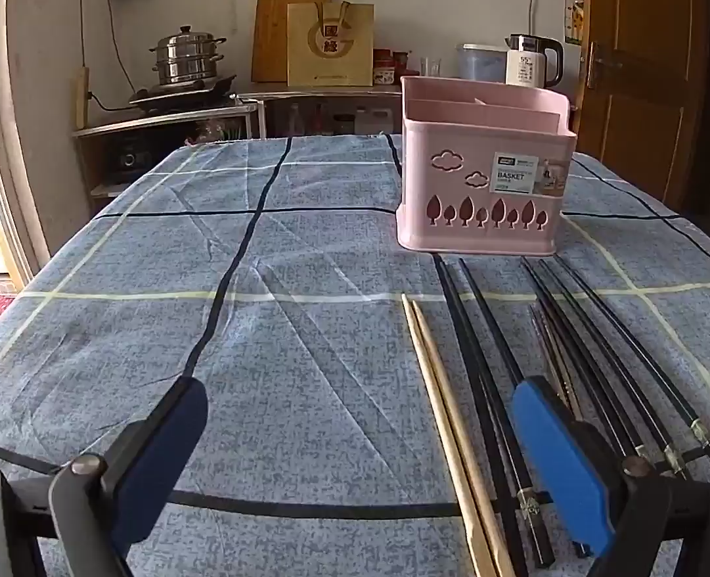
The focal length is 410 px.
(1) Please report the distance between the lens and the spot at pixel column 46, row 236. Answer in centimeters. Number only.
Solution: 108.4
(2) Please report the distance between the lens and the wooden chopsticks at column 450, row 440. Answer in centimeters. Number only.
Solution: 17.9
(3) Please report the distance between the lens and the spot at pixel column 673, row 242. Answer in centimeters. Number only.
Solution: 34.9
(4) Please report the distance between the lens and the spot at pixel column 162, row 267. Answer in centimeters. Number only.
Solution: 31.4
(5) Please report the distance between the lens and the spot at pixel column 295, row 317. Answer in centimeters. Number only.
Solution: 26.1
